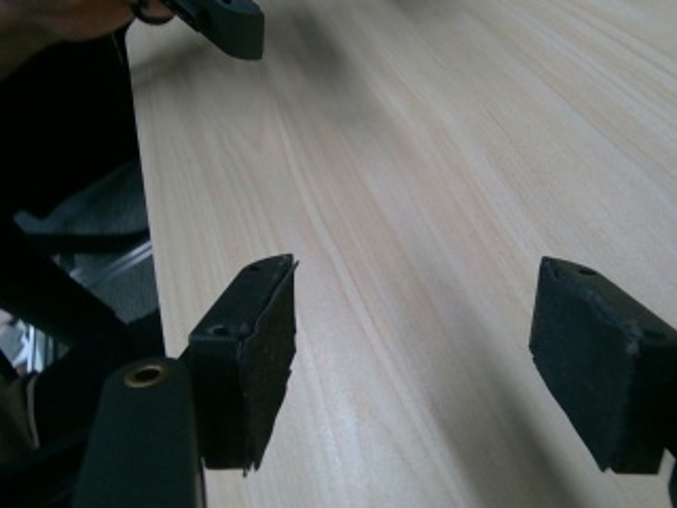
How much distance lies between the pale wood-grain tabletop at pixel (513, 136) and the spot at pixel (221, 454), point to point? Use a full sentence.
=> A straight line from the pale wood-grain tabletop at pixel (513, 136) to the spot at pixel (221, 454) would be 6.0 inches long.
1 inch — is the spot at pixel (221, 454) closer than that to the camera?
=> no
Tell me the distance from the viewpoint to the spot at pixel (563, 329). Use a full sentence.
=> Relative to the camera, the spot at pixel (563, 329) sits at a depth of 3.3 inches.
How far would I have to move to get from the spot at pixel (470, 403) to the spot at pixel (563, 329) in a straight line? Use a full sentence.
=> The spot at pixel (470, 403) and the spot at pixel (563, 329) sit about 2.3 inches from each other.
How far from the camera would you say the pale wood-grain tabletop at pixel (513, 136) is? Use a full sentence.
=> The range from the camera to the pale wood-grain tabletop at pixel (513, 136) is 6.8 inches.
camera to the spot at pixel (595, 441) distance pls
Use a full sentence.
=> The distance between the lens and the spot at pixel (595, 441) is 2.9 inches.
